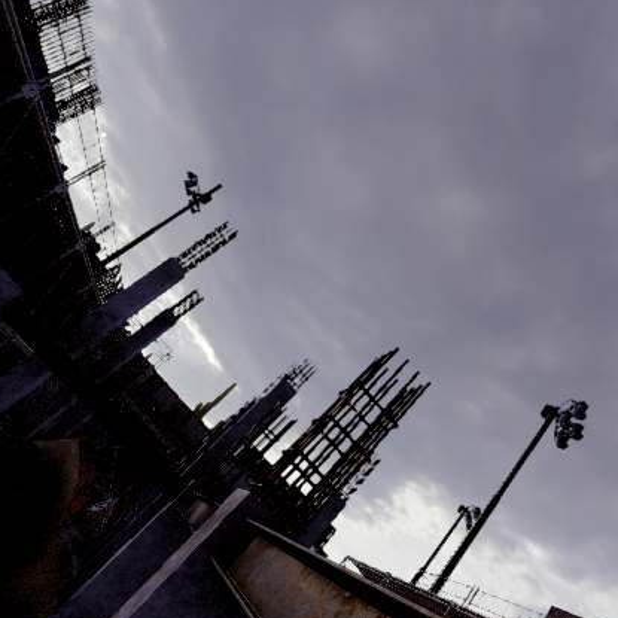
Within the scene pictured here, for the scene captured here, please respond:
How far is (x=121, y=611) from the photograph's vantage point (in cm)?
350

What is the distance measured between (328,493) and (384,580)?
15121mm

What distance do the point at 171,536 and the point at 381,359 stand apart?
5451mm

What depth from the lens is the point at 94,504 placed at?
32.2 meters

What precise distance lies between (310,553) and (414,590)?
15291 millimetres

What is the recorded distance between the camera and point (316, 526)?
1805 centimetres

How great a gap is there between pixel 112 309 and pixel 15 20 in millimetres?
6889

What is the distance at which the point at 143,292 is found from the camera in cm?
1388

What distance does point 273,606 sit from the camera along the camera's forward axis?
7.53 ft

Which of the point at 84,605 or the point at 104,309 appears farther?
the point at 104,309

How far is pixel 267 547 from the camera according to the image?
123 inches

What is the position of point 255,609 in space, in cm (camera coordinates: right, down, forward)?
(-28, 158, 242)

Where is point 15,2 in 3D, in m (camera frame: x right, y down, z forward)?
(-9.85, -10.26, 16.48)

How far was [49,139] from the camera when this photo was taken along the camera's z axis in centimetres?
1277

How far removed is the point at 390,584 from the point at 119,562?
1361 centimetres

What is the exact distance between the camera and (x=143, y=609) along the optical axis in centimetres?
315

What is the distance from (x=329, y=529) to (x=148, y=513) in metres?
39.1

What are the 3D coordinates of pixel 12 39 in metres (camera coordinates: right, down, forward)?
(-6.12, -5.54, 10.11)

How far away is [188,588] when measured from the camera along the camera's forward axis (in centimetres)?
327

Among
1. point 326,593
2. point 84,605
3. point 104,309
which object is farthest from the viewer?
point 104,309

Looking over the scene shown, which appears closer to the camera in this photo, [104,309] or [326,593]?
[326,593]

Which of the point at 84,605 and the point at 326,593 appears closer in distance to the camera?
the point at 326,593

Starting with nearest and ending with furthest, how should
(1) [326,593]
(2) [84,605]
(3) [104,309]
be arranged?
1. (1) [326,593]
2. (2) [84,605]
3. (3) [104,309]
